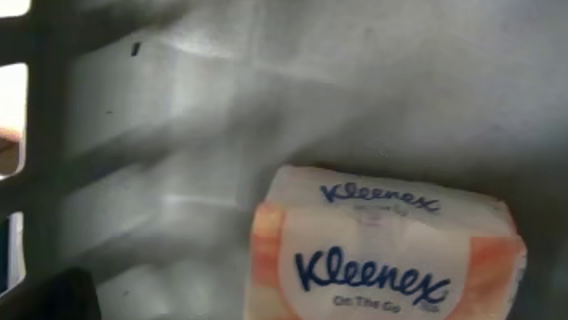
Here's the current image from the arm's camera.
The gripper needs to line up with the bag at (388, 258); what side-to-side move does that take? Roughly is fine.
1 centimetre right

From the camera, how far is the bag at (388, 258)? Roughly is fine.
10 centimetres

